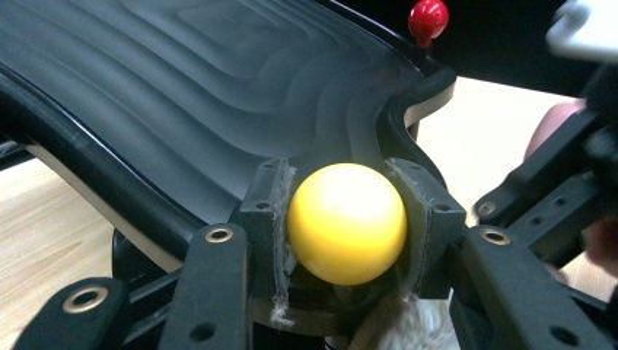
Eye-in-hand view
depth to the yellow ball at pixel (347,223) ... 8.0 cm
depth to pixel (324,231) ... 8.1 cm
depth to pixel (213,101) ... 18.6 cm
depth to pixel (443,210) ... 7.5 cm
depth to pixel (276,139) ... 18.5 cm
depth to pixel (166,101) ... 17.3 cm
